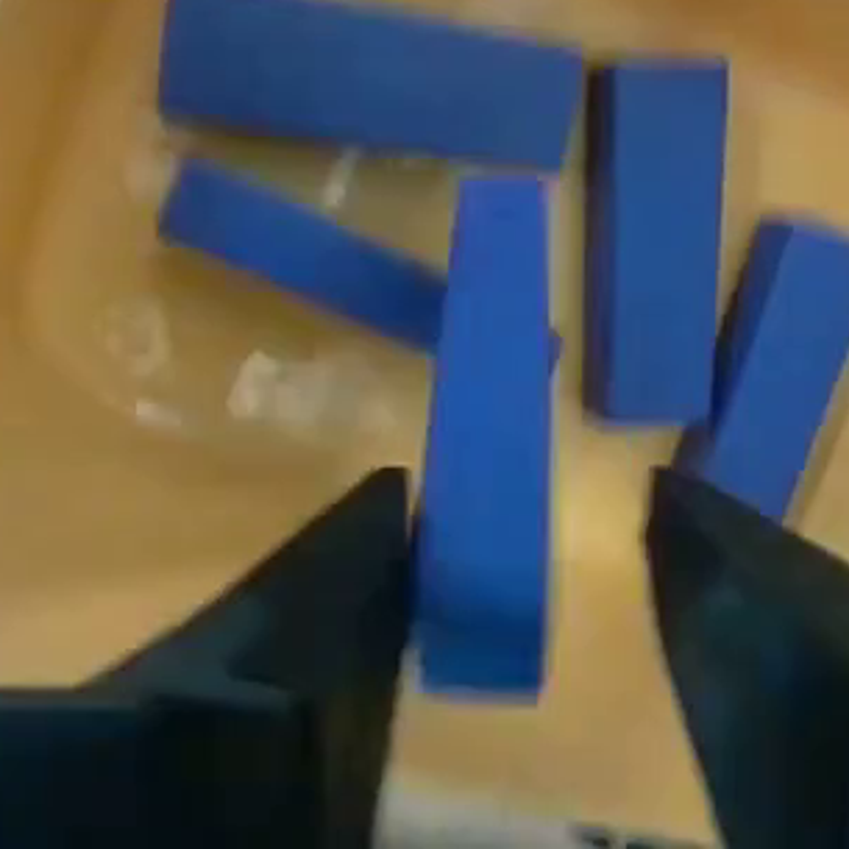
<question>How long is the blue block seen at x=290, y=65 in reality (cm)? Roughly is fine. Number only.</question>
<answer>7</answer>
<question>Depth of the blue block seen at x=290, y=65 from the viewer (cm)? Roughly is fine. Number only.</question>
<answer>16</answer>
